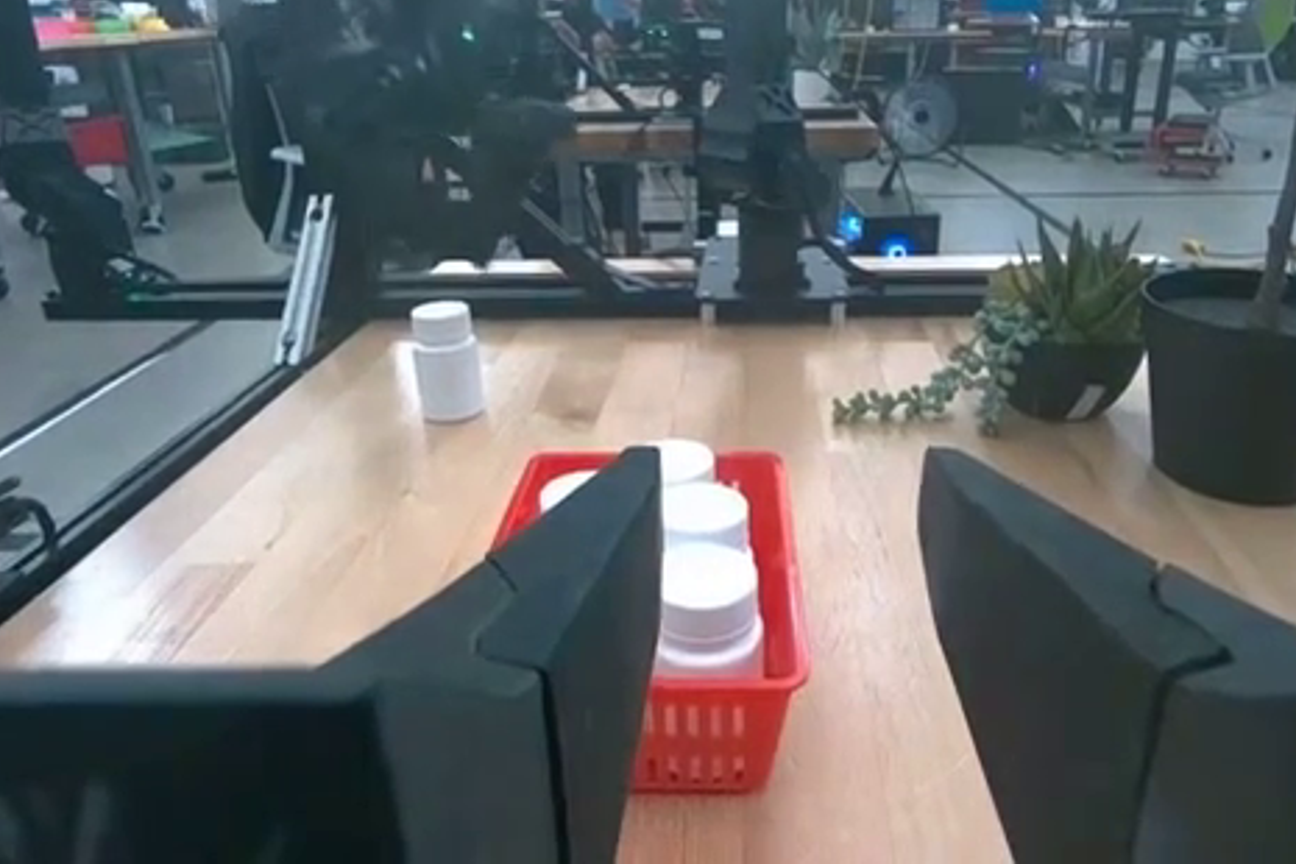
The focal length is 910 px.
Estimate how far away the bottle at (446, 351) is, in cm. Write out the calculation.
Physical size ≈ 7.5 cm
Edge pixels: (442, 301), (452, 420)
Apparent size = √((452 - 442)² + (420 - 301)²) = 119 px
Depth = focal length · physical size / apparent size = 910 · 7.5 / 119 = 57.4 cm
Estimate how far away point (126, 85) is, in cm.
379.9
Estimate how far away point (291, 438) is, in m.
0.56
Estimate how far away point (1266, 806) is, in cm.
5.0
